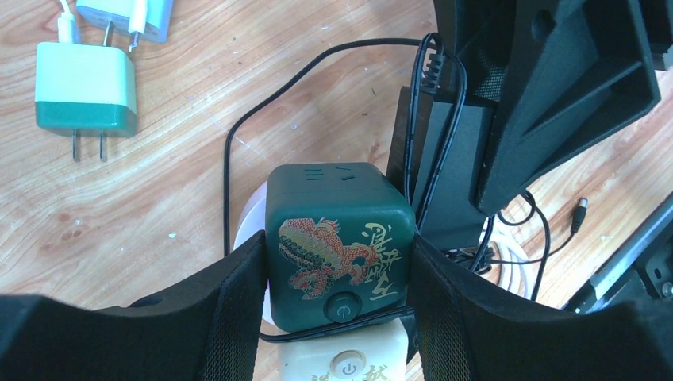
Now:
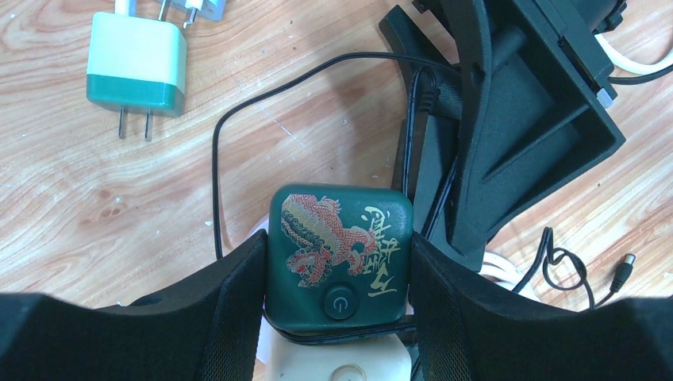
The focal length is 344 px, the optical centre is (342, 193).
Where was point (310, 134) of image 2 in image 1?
[263, 141]
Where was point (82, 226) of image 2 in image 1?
[42, 252]
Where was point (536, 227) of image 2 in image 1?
hidden
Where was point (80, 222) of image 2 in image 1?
[40, 248]
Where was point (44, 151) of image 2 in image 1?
out of view
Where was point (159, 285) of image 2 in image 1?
[128, 301]
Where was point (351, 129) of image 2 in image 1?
[301, 133]
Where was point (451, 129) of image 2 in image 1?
moved
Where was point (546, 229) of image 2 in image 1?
hidden
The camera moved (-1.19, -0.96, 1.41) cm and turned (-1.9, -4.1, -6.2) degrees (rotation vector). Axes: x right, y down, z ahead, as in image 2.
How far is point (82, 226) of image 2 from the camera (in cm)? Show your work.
Match in image 1: (42, 252)
Lens distortion: small
Without the rotation = (42, 252) rotated by (1.9, 4.1, 6.2) degrees = (80, 208)
Disparity in y = 208 - 226 = -18 px
Pixels from centre = 208 - 193 = 15 px
Depth = (focal length * move down - pixels from centre * move ahead) / disparity = (344 * (-0.96) - 15 * 1.41) / (-18) = (-330.24 - 21.15) / (-18) = -351.39 / (-18) = 19.5 cm
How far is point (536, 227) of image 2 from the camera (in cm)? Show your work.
Match in image 1: hidden, so can't triangulate
Depth ≈ 25.1 cm
